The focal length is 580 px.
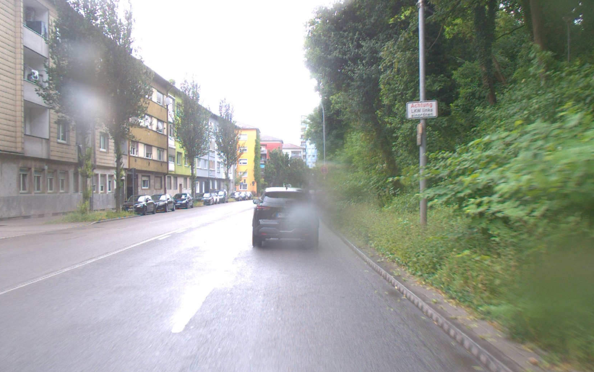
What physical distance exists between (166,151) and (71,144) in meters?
26.3

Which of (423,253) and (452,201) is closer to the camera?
(452,201)

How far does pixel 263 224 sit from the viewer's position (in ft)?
48.9

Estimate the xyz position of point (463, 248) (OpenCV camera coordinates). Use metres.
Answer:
(2.39, 0.86, 8.41)

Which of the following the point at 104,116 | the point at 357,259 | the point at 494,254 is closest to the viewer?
the point at 494,254

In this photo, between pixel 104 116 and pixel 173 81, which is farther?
pixel 173 81

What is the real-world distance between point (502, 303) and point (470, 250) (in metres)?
2.73

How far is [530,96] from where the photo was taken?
15.3m

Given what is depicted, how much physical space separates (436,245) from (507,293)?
408cm

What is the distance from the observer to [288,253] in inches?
579

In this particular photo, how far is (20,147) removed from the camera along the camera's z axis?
106ft

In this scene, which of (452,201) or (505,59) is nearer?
(452,201)

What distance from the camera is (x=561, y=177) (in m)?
4.56

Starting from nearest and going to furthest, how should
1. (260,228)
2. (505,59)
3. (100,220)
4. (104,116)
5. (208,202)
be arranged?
(260,228) → (100,220) → (104,116) → (505,59) → (208,202)

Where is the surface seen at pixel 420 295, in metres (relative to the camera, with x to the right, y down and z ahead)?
(1.75, 1.47, 8.26)

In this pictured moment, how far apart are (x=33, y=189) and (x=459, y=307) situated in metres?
32.1

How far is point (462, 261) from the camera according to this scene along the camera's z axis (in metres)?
8.19

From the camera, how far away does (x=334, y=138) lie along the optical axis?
5826 centimetres

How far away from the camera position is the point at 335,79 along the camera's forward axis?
84.0ft

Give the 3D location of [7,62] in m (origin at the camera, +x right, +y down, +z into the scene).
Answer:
(-15.46, -6.30, 31.12)

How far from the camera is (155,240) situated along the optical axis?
18010 millimetres

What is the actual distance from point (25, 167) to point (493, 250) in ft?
101

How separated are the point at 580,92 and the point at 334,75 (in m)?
14.3
